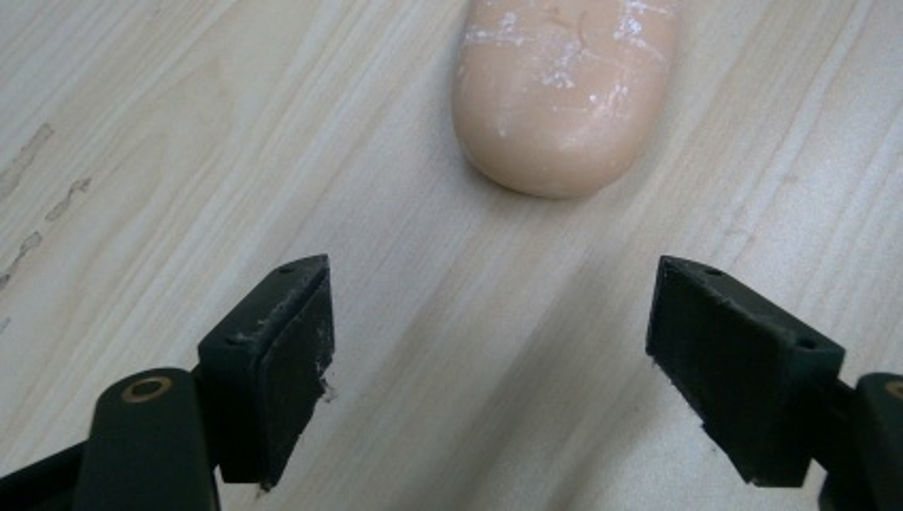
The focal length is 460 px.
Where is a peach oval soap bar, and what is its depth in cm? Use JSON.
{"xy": [565, 90], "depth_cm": 11.4}
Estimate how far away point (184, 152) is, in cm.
15.3
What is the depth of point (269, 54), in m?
0.16
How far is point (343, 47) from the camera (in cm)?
15.4
